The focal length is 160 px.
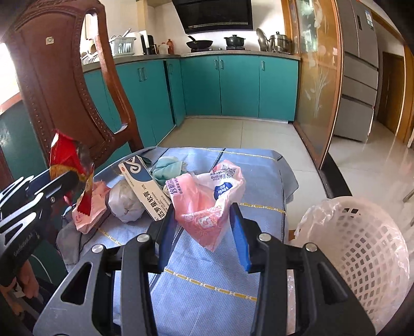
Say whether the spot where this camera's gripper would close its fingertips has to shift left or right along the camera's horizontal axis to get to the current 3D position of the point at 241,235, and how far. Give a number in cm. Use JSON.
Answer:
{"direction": "right", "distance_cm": 1.9}

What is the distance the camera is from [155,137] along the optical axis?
49.45 inches

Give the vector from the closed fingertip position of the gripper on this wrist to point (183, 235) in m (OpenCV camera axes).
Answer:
(-0.034, 0.070, 0.104)

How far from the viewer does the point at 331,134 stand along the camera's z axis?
75.4 centimetres

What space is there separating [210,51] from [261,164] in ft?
4.967

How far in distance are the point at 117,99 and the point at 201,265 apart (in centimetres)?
44.7

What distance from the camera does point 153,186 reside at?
25.5 centimetres

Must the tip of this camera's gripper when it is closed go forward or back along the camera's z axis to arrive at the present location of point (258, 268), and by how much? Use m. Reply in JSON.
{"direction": "back", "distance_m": 0.068}

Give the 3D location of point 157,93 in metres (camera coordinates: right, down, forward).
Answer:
(-0.390, -0.612, 1.176)

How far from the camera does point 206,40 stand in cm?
139.8

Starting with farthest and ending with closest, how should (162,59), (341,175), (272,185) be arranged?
(162,59) > (341,175) > (272,185)

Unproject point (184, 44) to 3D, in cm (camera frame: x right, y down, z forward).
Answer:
(-27.7, -167.3, 167.6)

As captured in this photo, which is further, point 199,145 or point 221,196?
point 199,145

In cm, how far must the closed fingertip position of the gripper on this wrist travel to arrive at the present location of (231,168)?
4.4

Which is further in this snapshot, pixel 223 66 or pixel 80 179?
pixel 223 66

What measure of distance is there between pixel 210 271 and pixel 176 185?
0.140 meters

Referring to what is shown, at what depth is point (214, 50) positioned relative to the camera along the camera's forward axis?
129.4 centimetres

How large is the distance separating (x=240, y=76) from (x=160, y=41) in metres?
1.363

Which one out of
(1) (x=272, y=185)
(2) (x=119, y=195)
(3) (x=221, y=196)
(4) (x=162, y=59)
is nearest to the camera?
(3) (x=221, y=196)

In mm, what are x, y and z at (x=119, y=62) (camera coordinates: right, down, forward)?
(-501, -615, 687)

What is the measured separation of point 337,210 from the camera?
0.177 m

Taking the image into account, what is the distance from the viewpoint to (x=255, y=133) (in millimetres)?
1436

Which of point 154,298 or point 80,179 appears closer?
point 80,179

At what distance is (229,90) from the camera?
1.531m

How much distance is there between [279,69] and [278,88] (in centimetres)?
21.1

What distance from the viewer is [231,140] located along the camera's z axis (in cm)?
134.2
